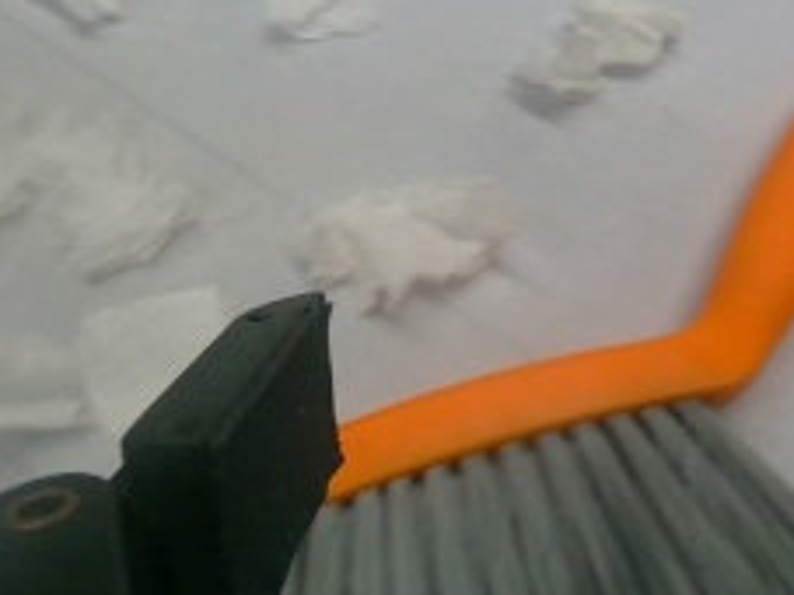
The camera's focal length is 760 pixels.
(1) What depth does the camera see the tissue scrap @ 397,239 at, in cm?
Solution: 19.3 cm
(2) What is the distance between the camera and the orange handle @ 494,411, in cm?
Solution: 16.2 cm
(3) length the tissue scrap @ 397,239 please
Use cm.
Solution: 5.5 cm
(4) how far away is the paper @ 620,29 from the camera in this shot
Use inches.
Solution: 9.1 in
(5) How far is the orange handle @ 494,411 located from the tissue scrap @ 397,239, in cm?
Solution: 5.6 cm
